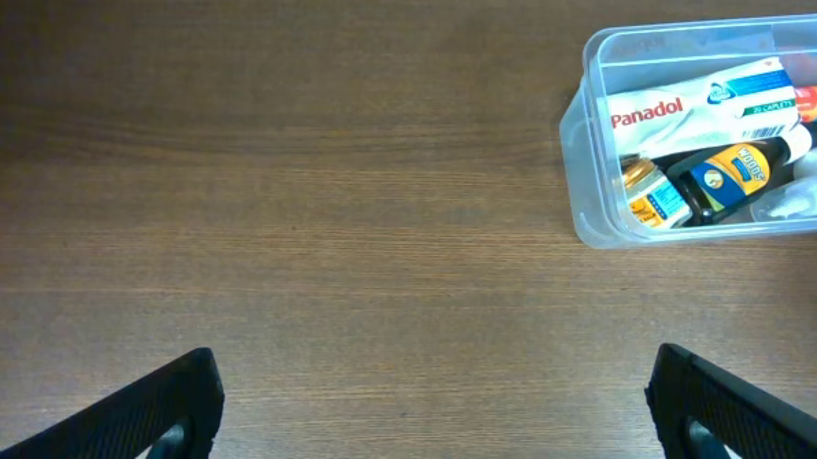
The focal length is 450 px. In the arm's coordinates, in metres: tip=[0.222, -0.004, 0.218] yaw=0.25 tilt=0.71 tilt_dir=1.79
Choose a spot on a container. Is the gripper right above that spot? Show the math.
Container: pixel (640, 56)
Spot straight below the gripper: (429, 341)
Gap right in the image: about 0.138 m
Gap up in the image: about 0.188 m
Image right, in the arm's axes = (cos(yaw), sin(yaw)) = (cos(0.25), sin(0.25)) = (0.969, 0.247)
Image up, in the arm's axes = (-sin(yaw), cos(yaw)) = (-0.247, 0.969)
Move = gap right * image right + gap up * image up = 0.138 * (0.969, 0.247) + 0.188 * (-0.247, 0.969) = (0.087, 0.216) m
Target = tip + move = (0.222, -0.004) + (0.087, 0.216) = (0.309, 0.212) m
Length of the move = sqrt(0.087^2 + 0.216^2) = 0.233 m
Lined up (within 0.02 m)? 0.233 >= 0.02, so no
